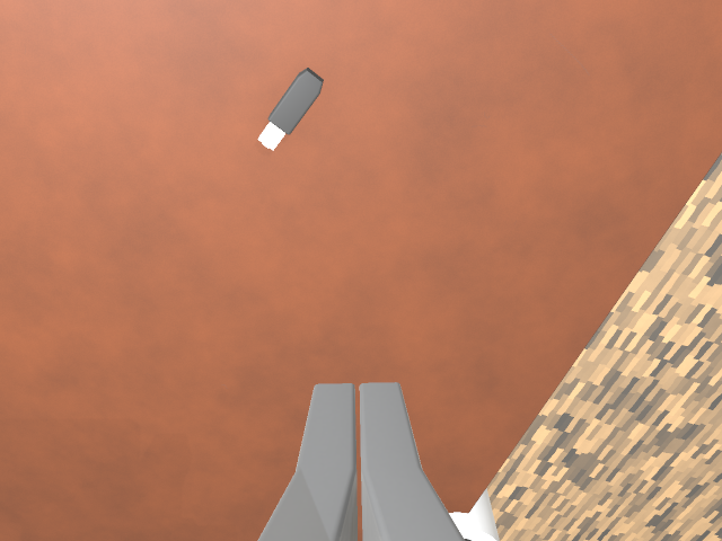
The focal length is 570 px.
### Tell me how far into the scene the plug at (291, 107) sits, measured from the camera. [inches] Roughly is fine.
13 inches.

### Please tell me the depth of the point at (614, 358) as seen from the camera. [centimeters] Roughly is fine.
137 centimeters.

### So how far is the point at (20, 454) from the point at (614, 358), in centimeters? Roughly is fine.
126 centimeters.

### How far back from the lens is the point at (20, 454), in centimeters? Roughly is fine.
51 centimeters.

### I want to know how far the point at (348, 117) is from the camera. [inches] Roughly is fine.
14 inches.

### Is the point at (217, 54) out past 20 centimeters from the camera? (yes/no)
Yes.

